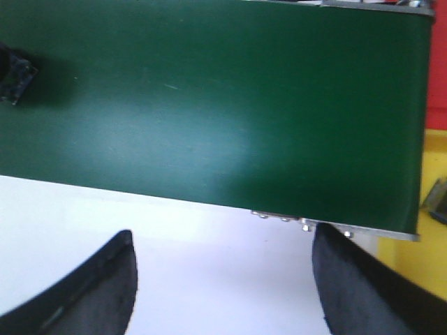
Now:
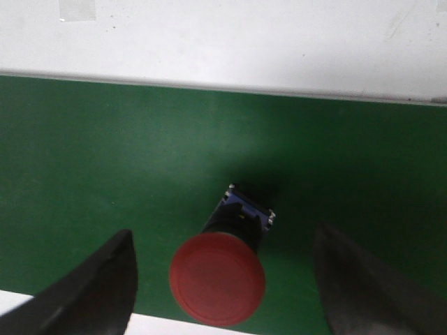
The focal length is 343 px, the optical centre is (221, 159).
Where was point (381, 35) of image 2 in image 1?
out of view
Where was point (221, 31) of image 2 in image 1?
out of view
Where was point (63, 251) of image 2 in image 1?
out of view
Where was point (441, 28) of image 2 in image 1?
out of view
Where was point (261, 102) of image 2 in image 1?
out of view
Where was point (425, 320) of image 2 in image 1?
on the gripper
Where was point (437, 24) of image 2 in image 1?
out of view
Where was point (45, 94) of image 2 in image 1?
out of view
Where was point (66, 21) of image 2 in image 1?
out of view
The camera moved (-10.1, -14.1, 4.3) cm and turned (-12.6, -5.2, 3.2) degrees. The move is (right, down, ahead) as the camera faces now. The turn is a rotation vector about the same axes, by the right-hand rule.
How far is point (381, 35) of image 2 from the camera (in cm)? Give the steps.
Same point in image 1: out of view, so can't triangulate
Depth by eye: about 23.2 cm
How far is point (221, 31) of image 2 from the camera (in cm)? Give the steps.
Same point in image 1: out of view, so can't triangulate
Depth by eye: about 24.6 cm
